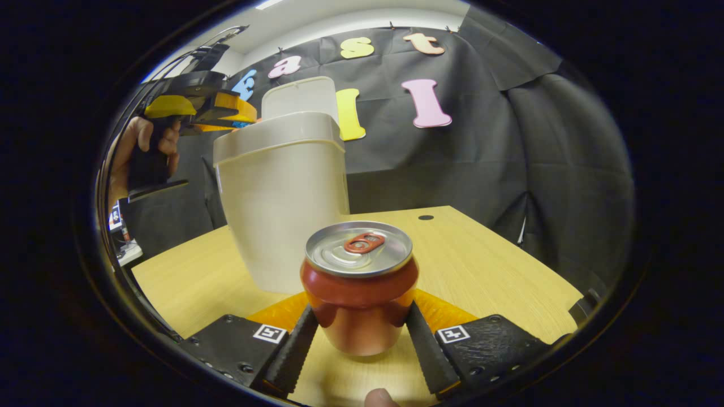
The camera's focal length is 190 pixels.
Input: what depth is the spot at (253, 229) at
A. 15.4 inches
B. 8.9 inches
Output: B.
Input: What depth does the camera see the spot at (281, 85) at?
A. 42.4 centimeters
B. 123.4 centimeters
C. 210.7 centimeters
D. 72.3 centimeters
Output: D.
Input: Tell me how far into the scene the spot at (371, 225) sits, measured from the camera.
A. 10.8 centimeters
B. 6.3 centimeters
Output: A.
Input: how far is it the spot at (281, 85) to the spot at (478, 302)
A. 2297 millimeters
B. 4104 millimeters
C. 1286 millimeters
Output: C.
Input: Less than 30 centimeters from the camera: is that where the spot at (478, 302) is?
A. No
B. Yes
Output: B.
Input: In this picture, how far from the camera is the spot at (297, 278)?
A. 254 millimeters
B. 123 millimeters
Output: A.
